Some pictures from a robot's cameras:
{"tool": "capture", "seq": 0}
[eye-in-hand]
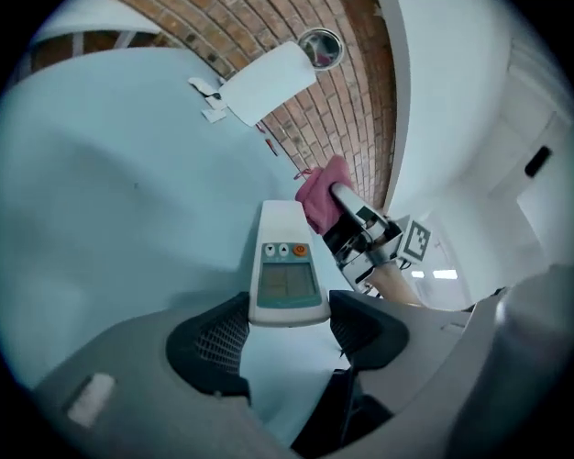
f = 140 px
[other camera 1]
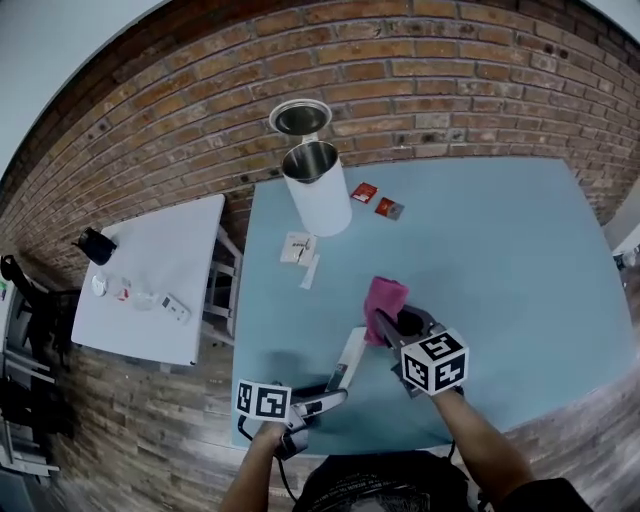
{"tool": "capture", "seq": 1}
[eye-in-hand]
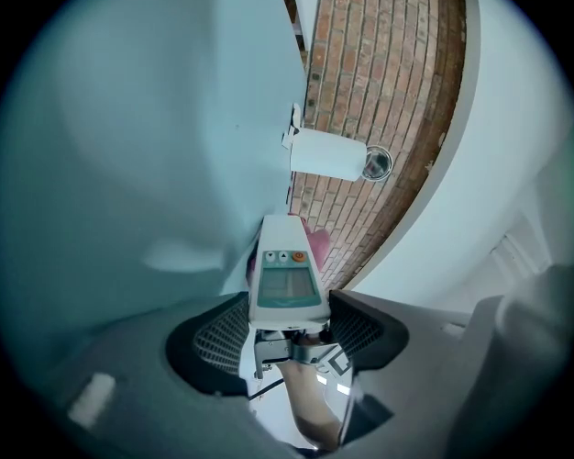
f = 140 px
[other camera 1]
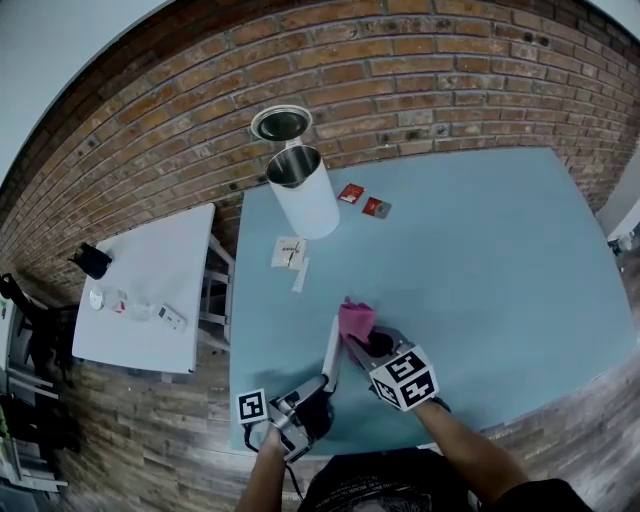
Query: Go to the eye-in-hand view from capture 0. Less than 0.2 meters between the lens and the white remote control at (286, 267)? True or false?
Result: True
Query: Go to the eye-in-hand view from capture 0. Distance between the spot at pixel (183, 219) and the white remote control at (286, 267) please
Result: Approximately 0.081 meters
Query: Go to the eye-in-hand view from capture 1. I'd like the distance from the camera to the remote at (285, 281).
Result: Approximately 0.099 meters
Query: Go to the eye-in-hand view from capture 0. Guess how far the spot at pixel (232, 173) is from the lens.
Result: Approximately 0.158 meters
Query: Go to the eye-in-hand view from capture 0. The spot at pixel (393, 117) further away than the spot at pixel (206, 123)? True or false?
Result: True
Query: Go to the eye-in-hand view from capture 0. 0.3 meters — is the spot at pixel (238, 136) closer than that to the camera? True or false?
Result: True
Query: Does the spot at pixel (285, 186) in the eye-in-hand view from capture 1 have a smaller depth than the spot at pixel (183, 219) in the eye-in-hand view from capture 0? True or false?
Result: False
